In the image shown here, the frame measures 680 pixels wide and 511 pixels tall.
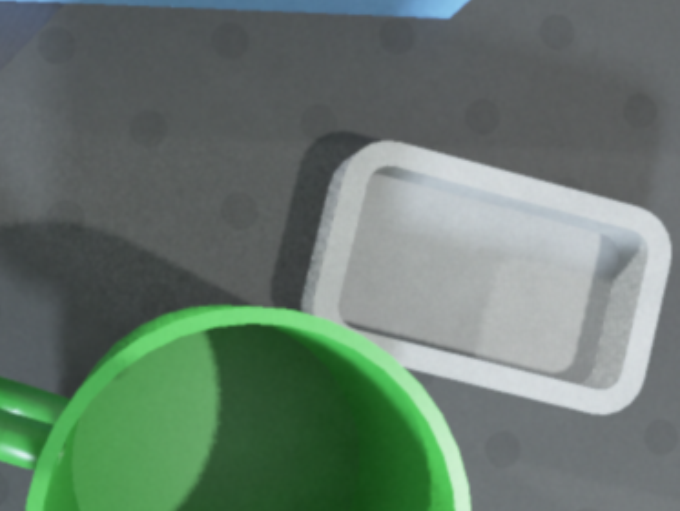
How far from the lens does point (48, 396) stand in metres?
0.28

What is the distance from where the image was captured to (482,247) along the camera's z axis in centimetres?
33.1

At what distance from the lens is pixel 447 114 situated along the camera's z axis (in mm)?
334

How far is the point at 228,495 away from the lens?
1.033 ft

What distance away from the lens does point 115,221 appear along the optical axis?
1.038 ft

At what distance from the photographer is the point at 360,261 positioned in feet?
1.07

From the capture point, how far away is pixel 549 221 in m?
0.34

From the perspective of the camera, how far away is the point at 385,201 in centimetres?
32.7

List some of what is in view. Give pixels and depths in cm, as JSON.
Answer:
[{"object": "mug", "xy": [226, 508], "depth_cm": 31.5}, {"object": "tray", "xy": [491, 276], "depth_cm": 33.2}]
